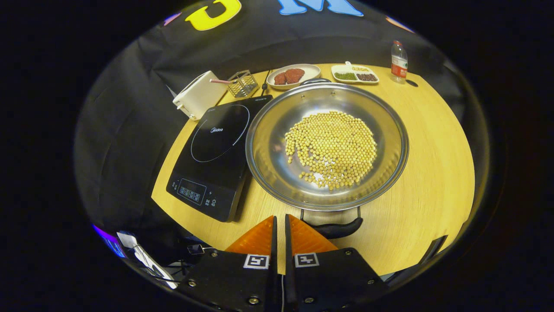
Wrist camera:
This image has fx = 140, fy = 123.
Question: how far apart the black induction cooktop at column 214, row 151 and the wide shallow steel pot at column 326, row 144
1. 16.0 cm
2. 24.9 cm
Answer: 2. 24.9 cm

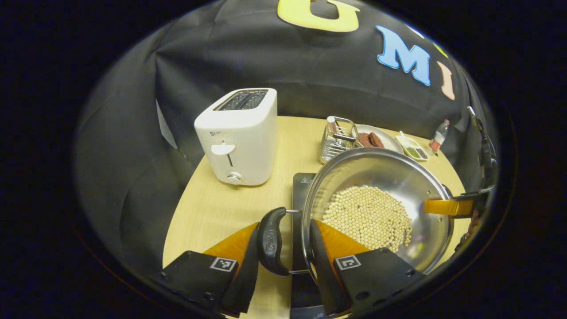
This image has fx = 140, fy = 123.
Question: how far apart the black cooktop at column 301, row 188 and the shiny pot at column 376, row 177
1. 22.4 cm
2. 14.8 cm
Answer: 2. 14.8 cm

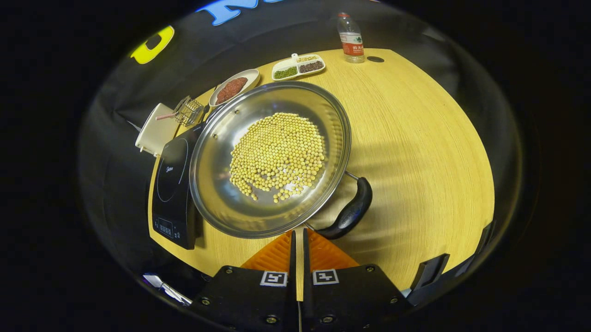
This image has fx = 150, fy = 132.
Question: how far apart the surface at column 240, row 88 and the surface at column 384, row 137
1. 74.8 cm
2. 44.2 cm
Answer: 2. 44.2 cm

